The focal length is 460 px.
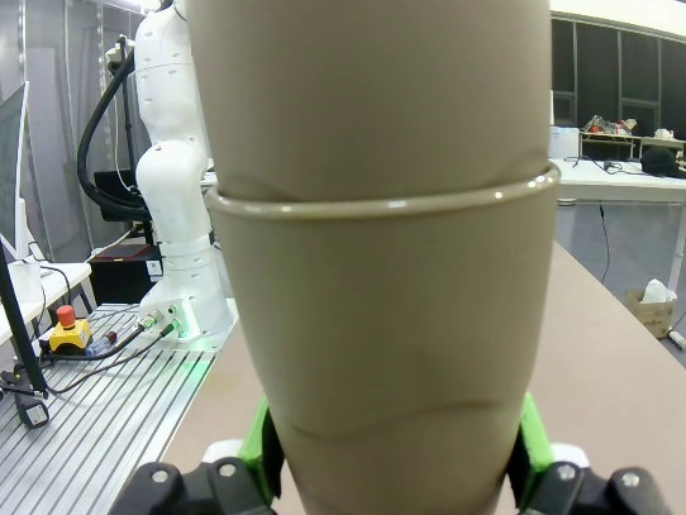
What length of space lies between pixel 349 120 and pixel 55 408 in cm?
84.9

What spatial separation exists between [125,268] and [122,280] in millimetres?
74

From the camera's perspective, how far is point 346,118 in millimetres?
61

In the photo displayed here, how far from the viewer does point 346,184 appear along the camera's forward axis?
6.5cm

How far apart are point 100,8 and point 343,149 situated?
5127 millimetres

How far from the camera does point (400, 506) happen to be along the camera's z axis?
0.093m

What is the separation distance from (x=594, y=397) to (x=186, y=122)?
2.547ft

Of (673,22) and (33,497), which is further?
(673,22)

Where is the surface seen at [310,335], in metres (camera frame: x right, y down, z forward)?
(-0.006, 0.013, 0.076)

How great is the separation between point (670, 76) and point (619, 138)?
5.102ft

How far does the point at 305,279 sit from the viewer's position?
71 millimetres

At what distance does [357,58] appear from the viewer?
0.187 ft

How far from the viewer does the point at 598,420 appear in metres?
0.395

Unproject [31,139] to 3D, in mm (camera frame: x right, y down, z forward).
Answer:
(-2590, -971, 3030)

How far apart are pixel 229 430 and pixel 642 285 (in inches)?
119.48

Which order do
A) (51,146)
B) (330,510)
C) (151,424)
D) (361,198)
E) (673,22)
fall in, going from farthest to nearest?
(673,22), (51,146), (151,424), (330,510), (361,198)

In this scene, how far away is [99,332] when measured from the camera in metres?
0.928

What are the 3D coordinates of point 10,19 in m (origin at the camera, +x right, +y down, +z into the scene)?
(-2.647, -1.869, 2.512)

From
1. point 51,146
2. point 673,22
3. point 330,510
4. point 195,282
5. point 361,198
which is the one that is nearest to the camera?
point 361,198

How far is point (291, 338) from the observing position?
3.09 inches

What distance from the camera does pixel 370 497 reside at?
0.093 m

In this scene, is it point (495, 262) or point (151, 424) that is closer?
point (495, 262)

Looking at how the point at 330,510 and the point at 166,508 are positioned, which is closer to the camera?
the point at 166,508
